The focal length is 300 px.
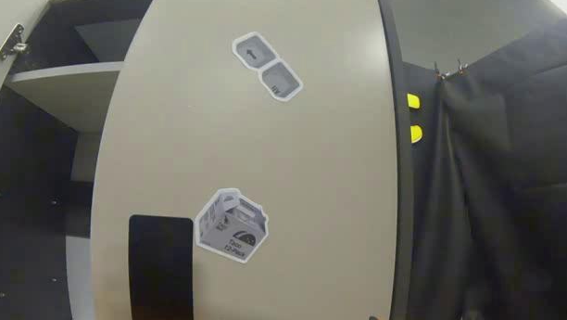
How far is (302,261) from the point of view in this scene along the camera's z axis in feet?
0.739

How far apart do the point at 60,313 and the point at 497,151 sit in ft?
3.941

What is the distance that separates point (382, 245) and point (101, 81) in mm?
366

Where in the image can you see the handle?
(159, 278)

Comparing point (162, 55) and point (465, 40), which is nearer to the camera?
point (162, 55)

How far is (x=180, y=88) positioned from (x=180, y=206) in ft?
0.360

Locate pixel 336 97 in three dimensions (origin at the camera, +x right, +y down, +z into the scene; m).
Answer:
(0.050, -0.069, 0.276)

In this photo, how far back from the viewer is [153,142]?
21.2 cm

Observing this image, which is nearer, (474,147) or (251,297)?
(251,297)

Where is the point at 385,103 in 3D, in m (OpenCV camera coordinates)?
(0.107, -0.071, 0.295)

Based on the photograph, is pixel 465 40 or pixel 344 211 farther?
pixel 465 40

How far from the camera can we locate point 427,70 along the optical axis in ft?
3.593

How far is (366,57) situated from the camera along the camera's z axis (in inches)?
12.01

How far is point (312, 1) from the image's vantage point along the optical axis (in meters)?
0.306

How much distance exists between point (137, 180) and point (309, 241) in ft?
0.485

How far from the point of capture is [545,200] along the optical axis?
1.792 feet

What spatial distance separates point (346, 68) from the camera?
290mm

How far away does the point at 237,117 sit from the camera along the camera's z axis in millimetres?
239
